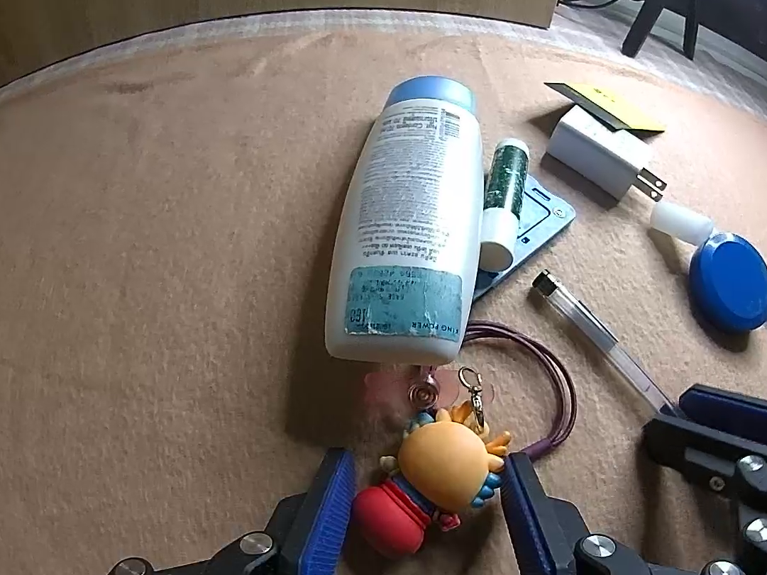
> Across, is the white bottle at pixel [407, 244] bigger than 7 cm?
no
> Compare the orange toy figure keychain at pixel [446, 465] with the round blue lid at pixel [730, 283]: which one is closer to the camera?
orange toy figure keychain
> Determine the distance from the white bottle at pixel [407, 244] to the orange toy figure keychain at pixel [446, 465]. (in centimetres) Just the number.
6.2
